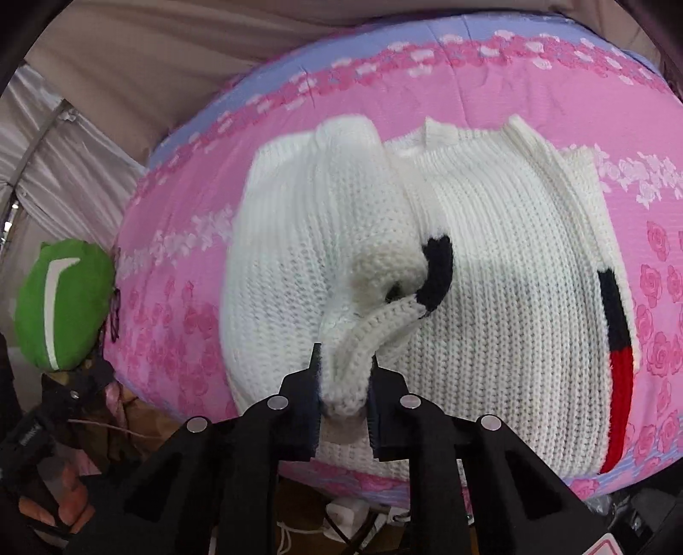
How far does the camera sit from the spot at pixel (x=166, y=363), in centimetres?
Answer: The depth is 28.6 cm.
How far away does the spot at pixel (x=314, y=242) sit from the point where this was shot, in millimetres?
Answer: Depth: 145 mm.
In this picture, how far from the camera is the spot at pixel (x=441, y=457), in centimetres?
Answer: About 5.4 cm.
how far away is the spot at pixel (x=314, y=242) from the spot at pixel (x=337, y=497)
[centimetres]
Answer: roughly 23.5 cm
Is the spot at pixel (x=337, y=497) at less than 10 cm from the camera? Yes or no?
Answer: No.
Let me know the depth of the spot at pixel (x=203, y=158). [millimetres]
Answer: 408 mm or so.
